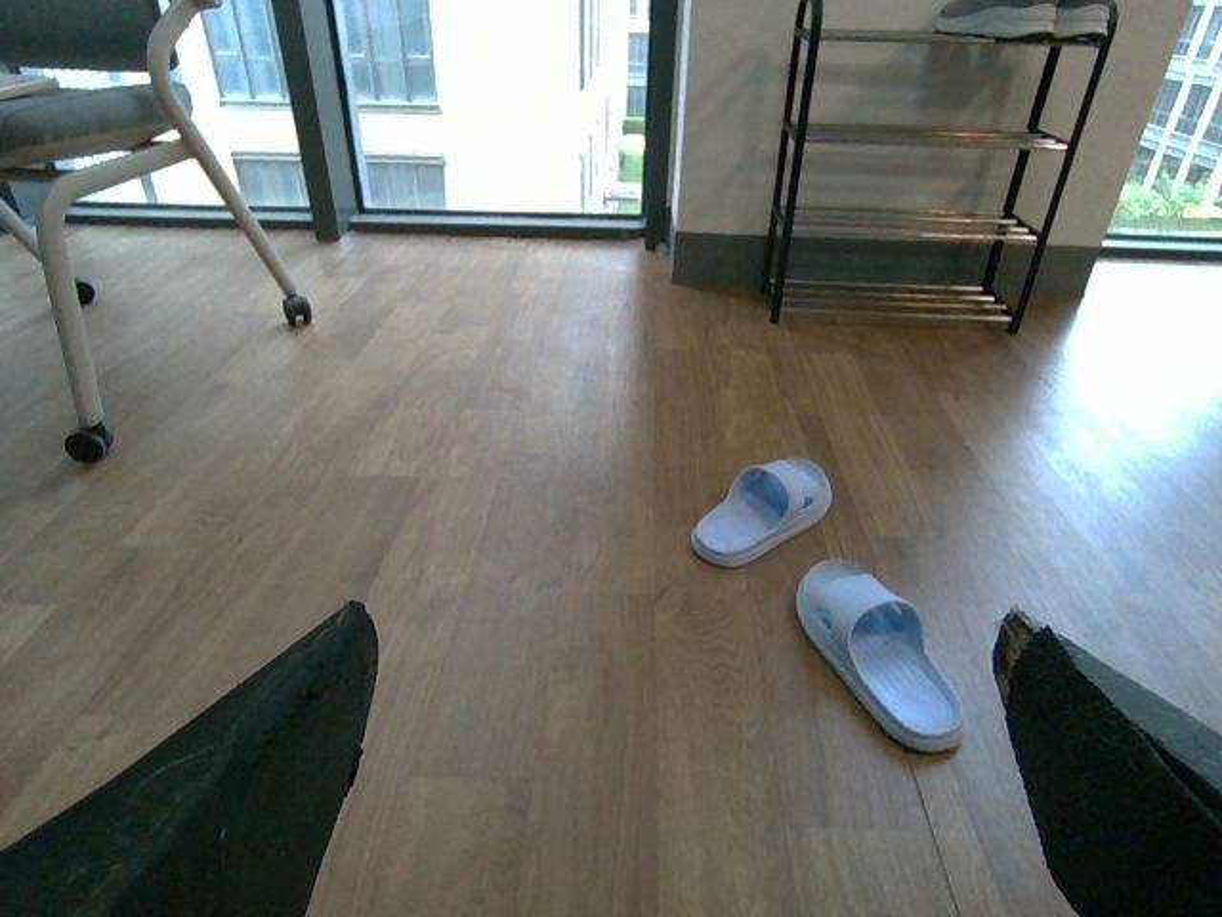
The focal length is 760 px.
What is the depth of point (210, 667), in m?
0.743
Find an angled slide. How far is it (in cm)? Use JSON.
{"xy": [863, 629], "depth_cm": 73.9}
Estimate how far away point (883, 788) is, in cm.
64.6
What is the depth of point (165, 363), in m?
1.361
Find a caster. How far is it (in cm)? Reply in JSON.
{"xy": [86, 444], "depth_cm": 106.2}
